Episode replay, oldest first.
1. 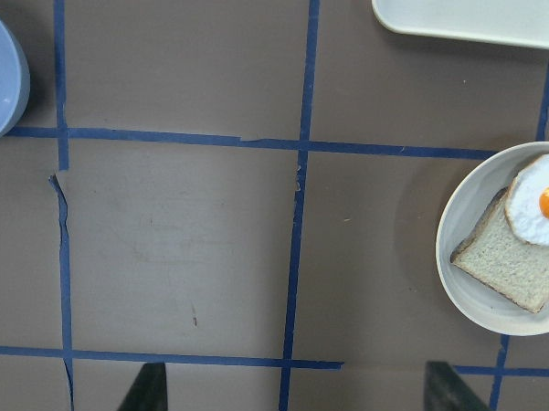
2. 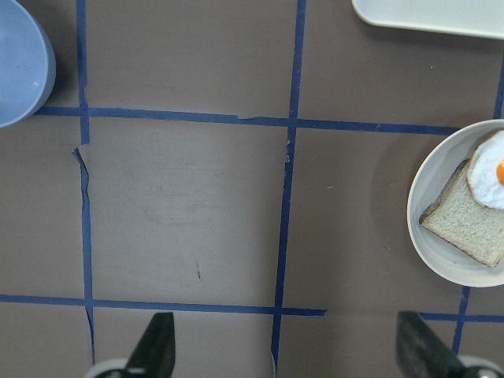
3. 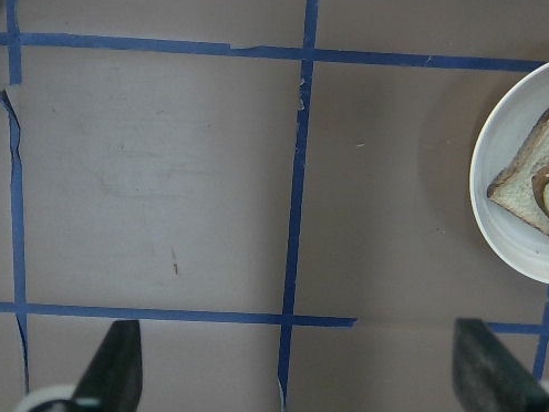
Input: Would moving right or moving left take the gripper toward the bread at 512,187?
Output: right
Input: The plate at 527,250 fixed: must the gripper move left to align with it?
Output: No.
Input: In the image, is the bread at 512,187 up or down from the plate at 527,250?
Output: up
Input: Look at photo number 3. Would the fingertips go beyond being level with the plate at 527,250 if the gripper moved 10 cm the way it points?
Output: No.
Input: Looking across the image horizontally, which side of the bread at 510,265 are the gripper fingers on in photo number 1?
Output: left
